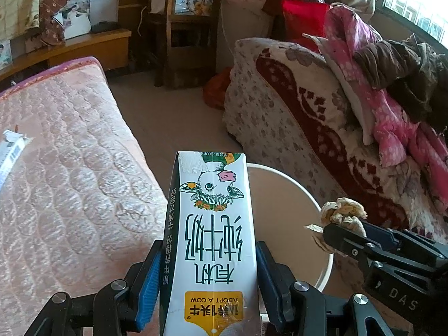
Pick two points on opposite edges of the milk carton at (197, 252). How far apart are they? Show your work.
Real size ≈ 4.6 cm
Endpoints: (162, 252), (255, 252)
Apparent size = 255 - 162 = 93 px
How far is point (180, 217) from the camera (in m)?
0.11
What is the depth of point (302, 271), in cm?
34.6
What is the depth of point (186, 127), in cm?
100.7
